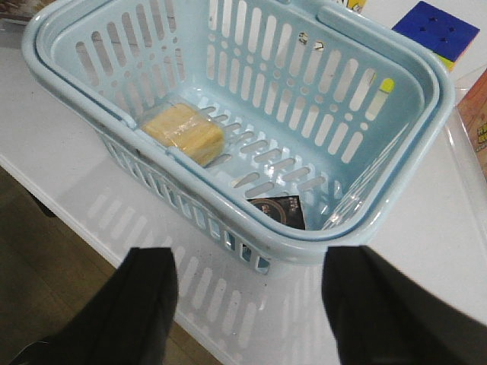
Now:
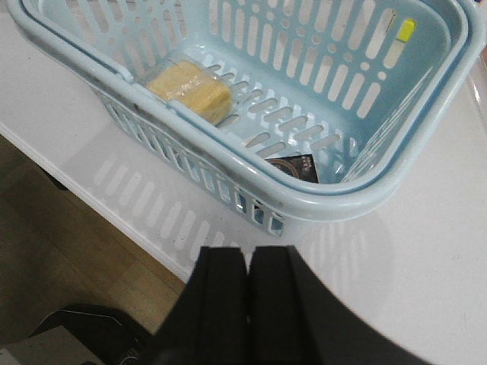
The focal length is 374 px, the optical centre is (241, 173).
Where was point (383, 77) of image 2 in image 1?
[365, 128]
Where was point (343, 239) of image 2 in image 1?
hidden
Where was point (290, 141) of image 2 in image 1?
[278, 182]
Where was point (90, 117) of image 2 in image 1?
[88, 151]
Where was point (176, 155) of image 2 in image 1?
[169, 191]
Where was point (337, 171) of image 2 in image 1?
[322, 212]
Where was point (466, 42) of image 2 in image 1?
[438, 103]
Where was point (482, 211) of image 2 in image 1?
[458, 255]
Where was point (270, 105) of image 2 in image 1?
[260, 146]
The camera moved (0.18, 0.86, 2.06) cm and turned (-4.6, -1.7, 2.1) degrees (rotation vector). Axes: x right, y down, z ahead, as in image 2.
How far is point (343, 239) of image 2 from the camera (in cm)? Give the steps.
In image 1: hidden, so can't triangulate
Depth by eye ≈ 38.5 cm
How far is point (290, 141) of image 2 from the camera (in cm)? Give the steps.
In image 1: (278, 182)
Lens distortion: small
With the camera's turn undone = (278, 182) rotated by (4.6, 1.7, -2.1) degrees = (289, 150)
Parallax in y = 150 − 141 = 9 px, too small to triangulate
Depth by eye ≈ 42.9 cm
